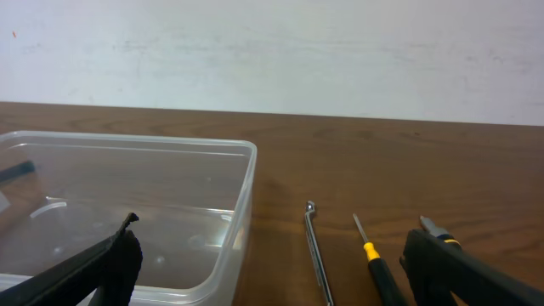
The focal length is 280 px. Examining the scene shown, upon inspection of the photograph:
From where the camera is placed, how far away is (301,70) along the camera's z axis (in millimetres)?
567

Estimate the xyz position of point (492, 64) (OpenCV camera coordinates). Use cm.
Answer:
(41.9, -16.5, 51.2)

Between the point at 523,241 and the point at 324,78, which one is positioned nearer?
the point at 523,241

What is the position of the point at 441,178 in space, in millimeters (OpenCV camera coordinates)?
(260, 40, 414)

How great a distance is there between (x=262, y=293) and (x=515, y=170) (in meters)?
0.441

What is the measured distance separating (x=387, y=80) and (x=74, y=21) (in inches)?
26.16

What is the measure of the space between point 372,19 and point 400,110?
0.196m

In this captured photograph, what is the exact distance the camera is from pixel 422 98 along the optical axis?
1.845ft

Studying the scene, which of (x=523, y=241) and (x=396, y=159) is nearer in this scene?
(x=523, y=241)

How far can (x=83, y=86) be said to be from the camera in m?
0.655

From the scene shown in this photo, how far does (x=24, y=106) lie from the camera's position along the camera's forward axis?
27.11 inches

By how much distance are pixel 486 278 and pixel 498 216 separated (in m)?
0.368

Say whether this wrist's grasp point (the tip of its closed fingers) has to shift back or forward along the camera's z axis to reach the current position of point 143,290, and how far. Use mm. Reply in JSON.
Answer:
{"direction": "forward", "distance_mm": 81}

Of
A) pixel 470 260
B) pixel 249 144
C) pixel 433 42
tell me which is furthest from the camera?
pixel 433 42

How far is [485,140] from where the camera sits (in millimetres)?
510

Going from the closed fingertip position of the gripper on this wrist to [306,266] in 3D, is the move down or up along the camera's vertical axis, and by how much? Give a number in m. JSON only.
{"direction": "down", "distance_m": 0.084}

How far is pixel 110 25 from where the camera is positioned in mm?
573

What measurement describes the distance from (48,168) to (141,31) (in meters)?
0.346

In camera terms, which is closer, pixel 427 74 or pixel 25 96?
pixel 427 74

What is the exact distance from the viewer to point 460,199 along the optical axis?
1.221ft

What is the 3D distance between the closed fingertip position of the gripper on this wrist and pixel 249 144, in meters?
0.214

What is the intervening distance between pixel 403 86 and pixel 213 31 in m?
0.398

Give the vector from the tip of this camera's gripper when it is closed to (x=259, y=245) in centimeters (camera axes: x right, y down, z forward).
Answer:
(-1.1, 7.1, 21.6)

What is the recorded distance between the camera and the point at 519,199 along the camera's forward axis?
370 mm

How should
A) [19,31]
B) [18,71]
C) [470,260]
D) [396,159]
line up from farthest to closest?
1. [18,71]
2. [19,31]
3. [396,159]
4. [470,260]

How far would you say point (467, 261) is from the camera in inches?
2.84

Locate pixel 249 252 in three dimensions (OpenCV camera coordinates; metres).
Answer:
(-0.022, 0.111, 0.302)
